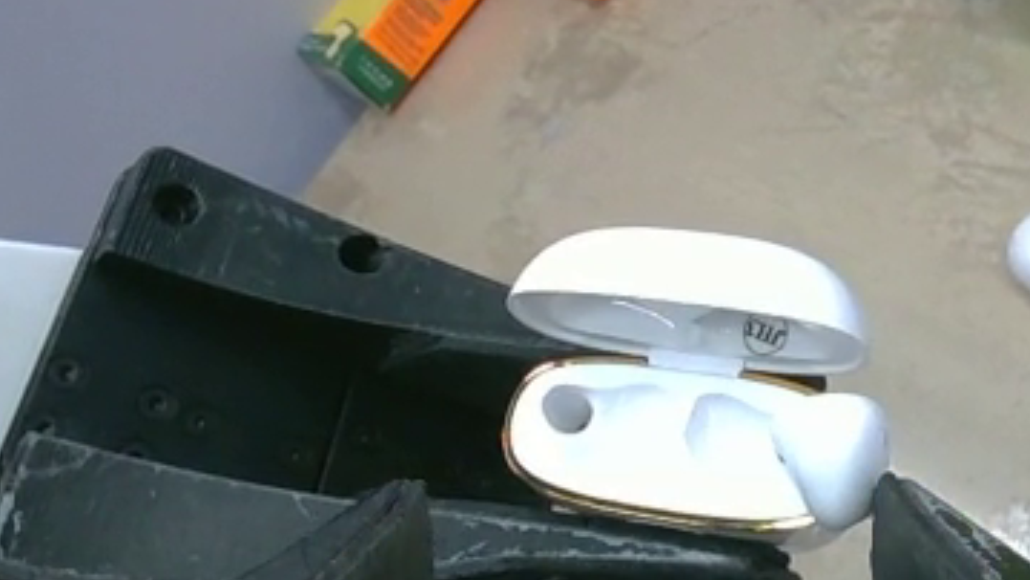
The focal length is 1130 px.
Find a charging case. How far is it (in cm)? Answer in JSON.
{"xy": [695, 314], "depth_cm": 15.9}
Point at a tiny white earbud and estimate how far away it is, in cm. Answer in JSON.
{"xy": [827, 435], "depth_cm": 14.9}
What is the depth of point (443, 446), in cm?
21.6
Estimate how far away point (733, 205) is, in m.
0.59
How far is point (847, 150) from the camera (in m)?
0.57
